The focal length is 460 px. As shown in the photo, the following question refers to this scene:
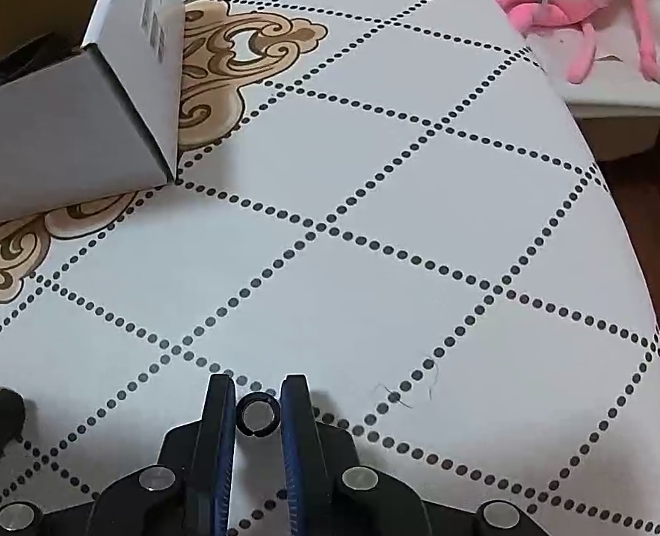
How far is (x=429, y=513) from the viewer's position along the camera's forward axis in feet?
0.233

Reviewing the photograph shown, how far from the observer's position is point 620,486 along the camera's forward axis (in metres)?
0.115

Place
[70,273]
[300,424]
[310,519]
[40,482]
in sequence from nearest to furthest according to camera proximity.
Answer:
[310,519]
[300,424]
[40,482]
[70,273]

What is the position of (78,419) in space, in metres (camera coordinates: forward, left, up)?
(0.133, 0.083, -0.052)

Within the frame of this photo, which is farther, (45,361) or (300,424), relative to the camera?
(45,361)

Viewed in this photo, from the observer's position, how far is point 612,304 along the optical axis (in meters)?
0.139

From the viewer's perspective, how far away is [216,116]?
0.180 metres

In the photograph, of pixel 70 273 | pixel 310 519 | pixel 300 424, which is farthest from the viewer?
pixel 70 273

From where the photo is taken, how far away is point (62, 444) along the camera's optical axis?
129 millimetres

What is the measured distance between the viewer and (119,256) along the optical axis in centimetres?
15.6

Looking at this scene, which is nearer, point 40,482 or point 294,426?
point 294,426

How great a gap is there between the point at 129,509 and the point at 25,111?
12.2 cm

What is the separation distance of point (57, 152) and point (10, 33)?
13.1 centimetres

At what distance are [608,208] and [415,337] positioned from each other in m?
0.093

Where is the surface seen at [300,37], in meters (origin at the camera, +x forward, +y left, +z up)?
(0.197, 0.011, 0.108)

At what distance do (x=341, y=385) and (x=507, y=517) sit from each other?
0.249 ft

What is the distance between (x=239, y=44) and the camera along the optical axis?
19.8cm

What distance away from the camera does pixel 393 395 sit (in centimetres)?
13.4

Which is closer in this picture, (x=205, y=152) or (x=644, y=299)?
(x=644, y=299)

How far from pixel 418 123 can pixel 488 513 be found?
143mm

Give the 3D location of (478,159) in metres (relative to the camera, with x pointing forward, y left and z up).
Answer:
(0.164, -0.057, 0.040)

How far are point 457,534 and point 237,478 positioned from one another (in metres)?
0.079

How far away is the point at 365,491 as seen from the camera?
72 mm
